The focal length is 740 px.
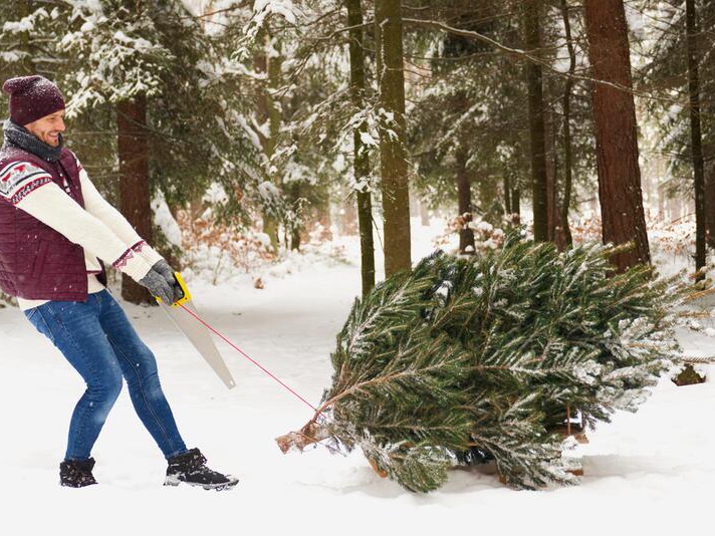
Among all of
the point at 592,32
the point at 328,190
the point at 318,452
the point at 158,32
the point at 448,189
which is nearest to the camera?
the point at 318,452

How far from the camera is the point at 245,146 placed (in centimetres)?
1242

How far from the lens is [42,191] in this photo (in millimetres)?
3344

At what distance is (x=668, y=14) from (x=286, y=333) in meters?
13.9

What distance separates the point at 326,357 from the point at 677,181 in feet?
61.4

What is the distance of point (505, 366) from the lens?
143 inches

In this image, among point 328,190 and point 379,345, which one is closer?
point 379,345

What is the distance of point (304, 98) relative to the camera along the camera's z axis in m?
21.1

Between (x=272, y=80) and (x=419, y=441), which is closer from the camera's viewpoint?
(x=419, y=441)

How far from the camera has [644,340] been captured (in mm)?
3784

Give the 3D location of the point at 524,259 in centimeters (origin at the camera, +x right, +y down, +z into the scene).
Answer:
(87, -4, 385)

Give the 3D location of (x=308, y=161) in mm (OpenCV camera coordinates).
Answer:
(-1306, -2865, 19804)

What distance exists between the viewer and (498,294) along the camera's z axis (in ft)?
12.5

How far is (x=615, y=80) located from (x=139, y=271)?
5.99 meters

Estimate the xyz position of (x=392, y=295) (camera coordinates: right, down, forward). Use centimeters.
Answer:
(17, 14, 371)

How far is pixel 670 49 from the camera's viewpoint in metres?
11.6

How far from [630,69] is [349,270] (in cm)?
1402

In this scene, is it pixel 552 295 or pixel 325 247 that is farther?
pixel 325 247

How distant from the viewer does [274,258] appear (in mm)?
19735

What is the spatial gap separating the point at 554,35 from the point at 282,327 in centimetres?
633

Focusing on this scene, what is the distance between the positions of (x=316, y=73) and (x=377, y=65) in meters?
3.41

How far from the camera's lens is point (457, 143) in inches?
584

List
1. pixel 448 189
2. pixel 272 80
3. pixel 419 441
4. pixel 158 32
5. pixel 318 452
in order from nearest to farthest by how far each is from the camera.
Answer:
pixel 419 441, pixel 318 452, pixel 158 32, pixel 272 80, pixel 448 189
